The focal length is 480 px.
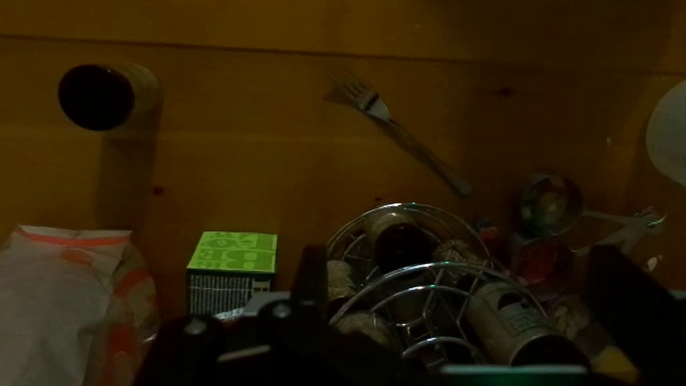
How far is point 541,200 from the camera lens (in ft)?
1.510

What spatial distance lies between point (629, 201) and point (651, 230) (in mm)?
40

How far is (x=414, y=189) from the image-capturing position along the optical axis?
0.463m

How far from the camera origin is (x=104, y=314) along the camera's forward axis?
0.340 metres

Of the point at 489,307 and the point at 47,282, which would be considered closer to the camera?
the point at 489,307

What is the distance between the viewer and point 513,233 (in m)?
0.475

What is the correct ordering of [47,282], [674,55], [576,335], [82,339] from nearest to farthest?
[82,339] < [47,282] < [674,55] < [576,335]

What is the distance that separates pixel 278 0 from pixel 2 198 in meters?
0.296

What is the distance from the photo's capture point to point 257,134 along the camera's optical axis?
44.2 cm

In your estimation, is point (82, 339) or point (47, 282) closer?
point (82, 339)

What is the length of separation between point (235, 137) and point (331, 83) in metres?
0.099

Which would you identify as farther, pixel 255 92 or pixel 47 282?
pixel 255 92

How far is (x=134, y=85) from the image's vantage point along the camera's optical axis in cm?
35.2

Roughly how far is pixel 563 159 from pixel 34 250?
472 mm

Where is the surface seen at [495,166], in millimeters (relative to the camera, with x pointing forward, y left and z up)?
(461, -147, 25)

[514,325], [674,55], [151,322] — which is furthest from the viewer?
[674,55]

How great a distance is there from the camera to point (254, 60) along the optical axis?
42.3 centimetres

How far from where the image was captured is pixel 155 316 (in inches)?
16.48

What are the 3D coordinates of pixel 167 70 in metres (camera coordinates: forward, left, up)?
(0.420, 0.149, 0.104)

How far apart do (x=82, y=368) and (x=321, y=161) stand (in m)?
0.247

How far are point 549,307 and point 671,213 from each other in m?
0.162

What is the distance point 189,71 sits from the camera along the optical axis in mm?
422

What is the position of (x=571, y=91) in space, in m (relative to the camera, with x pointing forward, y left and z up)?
(0.446, -0.215, 0.096)
